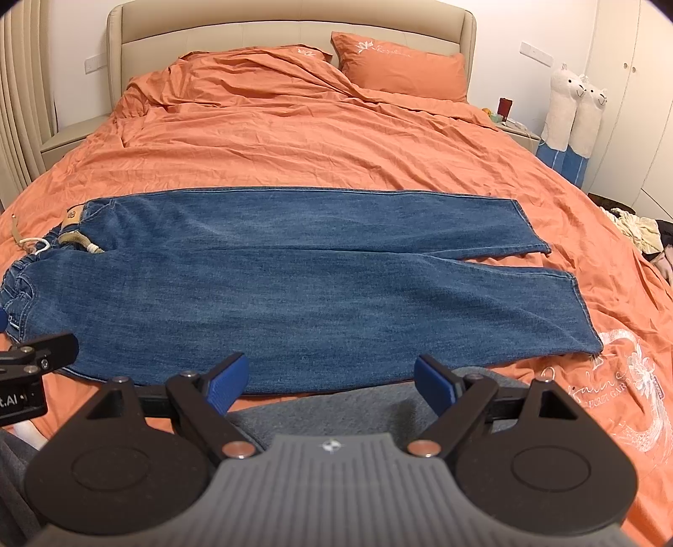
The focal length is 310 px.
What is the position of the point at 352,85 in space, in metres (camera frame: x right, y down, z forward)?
(0.059, -0.764, 1.034)

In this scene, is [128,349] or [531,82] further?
[531,82]

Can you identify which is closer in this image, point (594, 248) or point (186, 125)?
point (594, 248)

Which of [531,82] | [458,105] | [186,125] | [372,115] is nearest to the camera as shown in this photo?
[186,125]

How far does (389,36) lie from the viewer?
1.18 meters

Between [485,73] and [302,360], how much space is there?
1.93m

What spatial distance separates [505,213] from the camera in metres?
0.55

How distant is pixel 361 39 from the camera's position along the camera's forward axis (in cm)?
109.1

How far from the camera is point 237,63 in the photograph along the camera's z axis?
3.085ft

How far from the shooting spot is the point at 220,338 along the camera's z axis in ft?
1.03

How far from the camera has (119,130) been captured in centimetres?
76.4

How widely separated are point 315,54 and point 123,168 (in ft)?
3.20

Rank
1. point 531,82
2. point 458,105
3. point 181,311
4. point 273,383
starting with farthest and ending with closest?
point 531,82 > point 458,105 > point 181,311 > point 273,383

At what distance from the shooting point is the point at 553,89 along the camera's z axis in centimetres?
121.8

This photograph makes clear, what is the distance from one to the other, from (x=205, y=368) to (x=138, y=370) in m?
0.08

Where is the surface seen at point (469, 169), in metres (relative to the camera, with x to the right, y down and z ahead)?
(0.328, -0.282, 0.691)

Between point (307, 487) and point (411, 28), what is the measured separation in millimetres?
1774

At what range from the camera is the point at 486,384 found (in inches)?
3.35

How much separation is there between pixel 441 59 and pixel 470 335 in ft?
4.74

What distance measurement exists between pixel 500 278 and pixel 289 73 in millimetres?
1058

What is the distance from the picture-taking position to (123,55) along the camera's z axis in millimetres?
935

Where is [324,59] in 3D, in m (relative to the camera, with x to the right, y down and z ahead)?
(-0.058, -0.986, 1.120)
